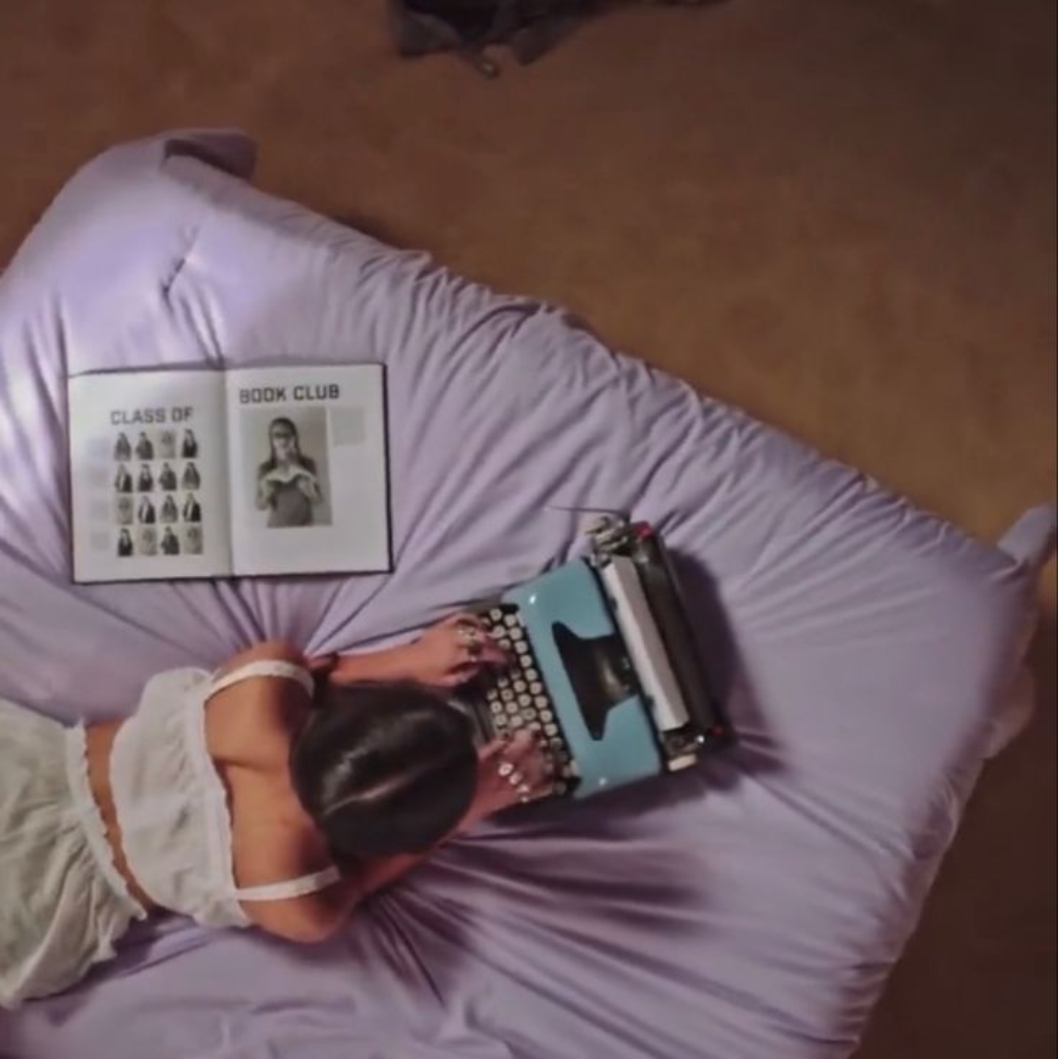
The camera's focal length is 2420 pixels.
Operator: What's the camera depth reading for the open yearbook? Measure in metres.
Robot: 3.30 m.
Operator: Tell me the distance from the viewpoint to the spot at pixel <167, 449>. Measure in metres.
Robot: 3.28 m.
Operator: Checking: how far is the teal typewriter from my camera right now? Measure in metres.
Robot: 3.17 m.
